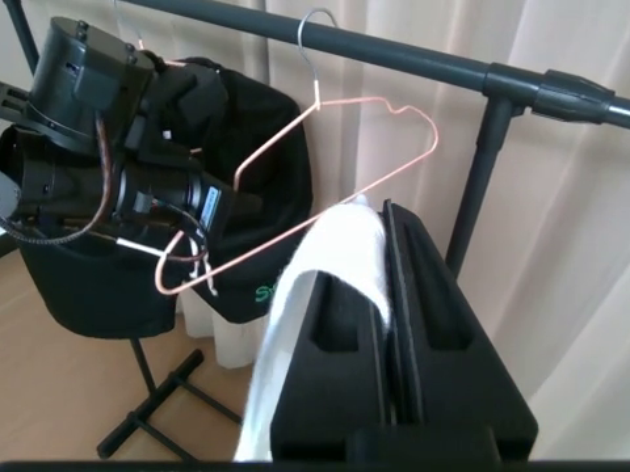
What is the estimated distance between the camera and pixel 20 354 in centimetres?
161.3

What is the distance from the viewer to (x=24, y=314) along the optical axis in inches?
69.25

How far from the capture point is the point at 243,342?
4.583ft

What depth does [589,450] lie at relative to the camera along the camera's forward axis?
0.873 meters

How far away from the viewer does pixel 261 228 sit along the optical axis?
808mm

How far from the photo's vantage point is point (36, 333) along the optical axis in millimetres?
1691
